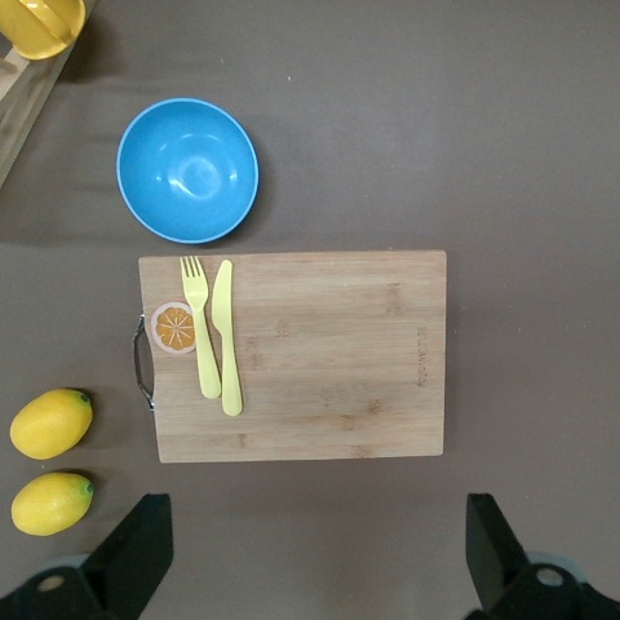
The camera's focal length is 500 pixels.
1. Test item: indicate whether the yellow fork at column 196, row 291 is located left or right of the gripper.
It's left for the yellow fork at column 196, row 291.
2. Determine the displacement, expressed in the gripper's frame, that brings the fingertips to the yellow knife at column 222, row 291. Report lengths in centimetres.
Shift 13.0 cm left, 5.5 cm up and 38.3 cm forward.
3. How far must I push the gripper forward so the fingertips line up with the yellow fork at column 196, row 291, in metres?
Still 0.379 m.
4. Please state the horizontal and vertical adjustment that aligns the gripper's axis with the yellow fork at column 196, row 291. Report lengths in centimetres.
The alignment correction needed for the yellow fork at column 196, row 291 in gripper coordinates is 15.6 cm left and 5.5 cm up.
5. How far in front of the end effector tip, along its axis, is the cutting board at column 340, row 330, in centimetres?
Estimated 39.4 cm.
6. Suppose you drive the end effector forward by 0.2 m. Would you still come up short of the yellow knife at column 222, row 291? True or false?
true
